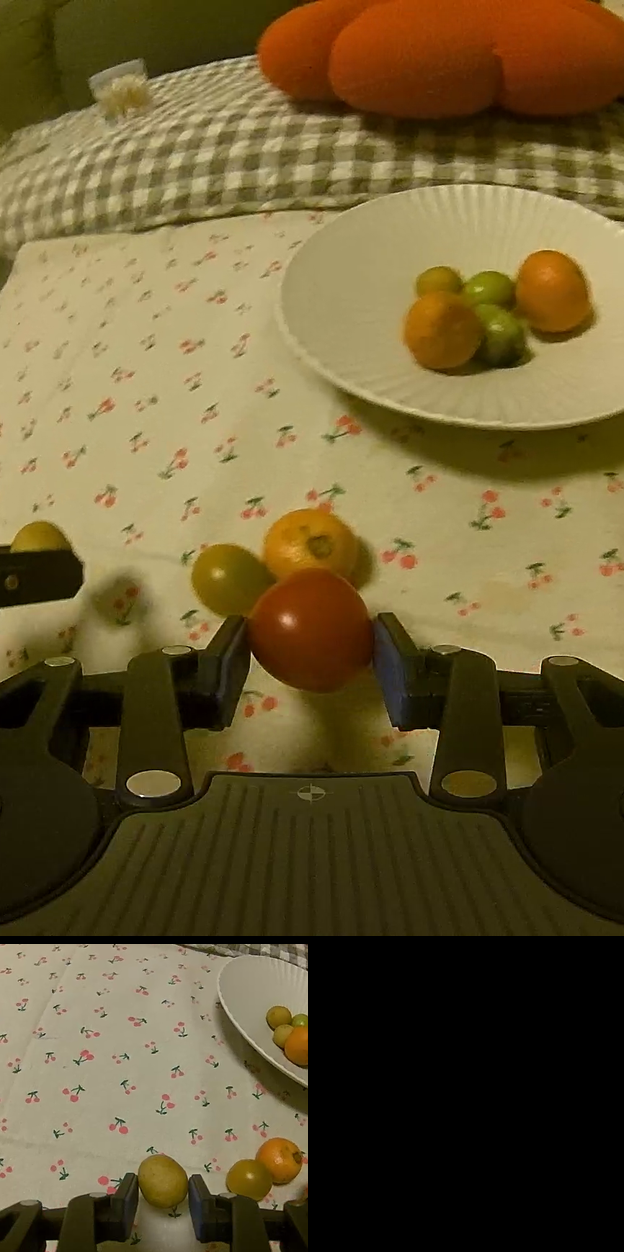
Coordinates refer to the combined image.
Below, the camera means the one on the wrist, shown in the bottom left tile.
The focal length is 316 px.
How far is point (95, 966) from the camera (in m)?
0.328
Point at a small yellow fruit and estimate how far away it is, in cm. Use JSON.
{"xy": [163, 1181], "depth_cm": 15.0}
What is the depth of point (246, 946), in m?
0.385
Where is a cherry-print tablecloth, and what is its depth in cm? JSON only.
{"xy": [41, 1077], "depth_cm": 23.6}
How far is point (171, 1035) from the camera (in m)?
0.286
